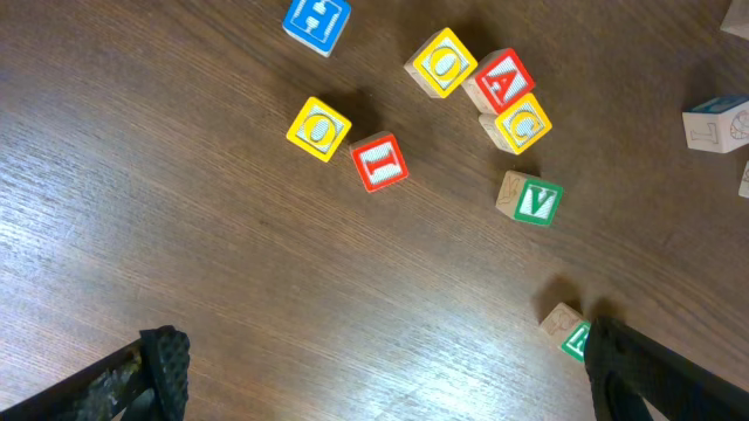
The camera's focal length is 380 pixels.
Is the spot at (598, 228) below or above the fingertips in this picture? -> above
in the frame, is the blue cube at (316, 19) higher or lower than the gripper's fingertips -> higher
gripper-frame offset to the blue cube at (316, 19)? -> 1.3 inches left, then 3.0 inches up, then 6.8 inches forward
